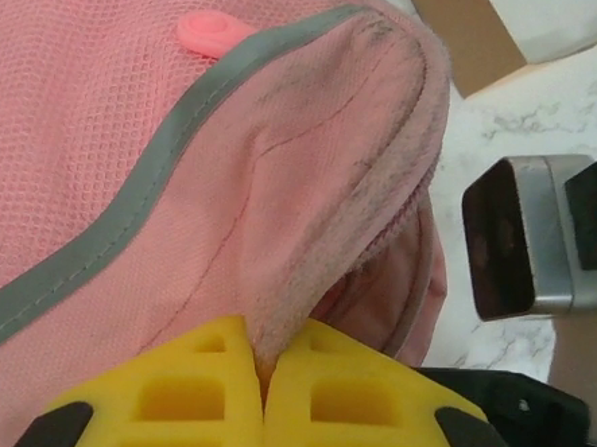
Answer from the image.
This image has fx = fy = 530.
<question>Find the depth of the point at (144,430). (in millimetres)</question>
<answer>Around 60 mm</answer>
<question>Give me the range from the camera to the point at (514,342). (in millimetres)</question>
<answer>Around 368 mm</answer>
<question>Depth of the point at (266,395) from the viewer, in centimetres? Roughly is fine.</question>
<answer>Around 7 cm</answer>
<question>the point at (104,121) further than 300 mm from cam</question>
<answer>No</answer>
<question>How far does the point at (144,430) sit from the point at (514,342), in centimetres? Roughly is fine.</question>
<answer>Around 35 cm</answer>
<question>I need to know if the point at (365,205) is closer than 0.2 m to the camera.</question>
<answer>Yes</answer>
